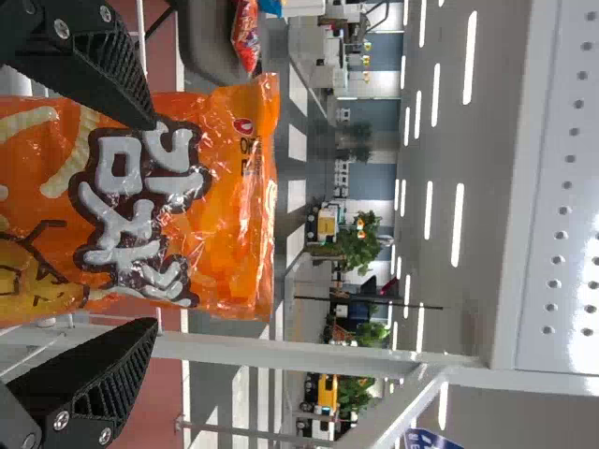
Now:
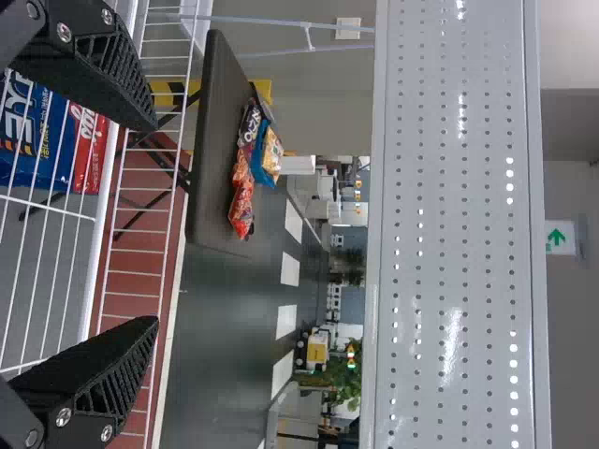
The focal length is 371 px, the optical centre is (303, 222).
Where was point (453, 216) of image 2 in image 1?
out of view
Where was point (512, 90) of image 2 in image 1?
out of view
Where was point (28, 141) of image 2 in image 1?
out of view
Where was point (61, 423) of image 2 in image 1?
on the gripper
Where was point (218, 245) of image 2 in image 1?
[223, 76]
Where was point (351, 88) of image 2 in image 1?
out of view
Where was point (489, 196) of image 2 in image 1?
out of view
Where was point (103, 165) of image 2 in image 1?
out of view
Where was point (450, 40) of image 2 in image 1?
out of view
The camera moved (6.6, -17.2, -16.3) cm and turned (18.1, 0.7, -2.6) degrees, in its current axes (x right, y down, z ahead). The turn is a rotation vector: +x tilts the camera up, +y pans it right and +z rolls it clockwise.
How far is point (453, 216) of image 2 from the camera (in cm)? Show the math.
Same point in image 1: out of view, so can't triangulate
Estimated depth ≈ 41.4 cm
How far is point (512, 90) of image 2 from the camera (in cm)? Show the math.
Same point in image 1: out of view, so can't triangulate
Estimated depth ≈ 43.1 cm
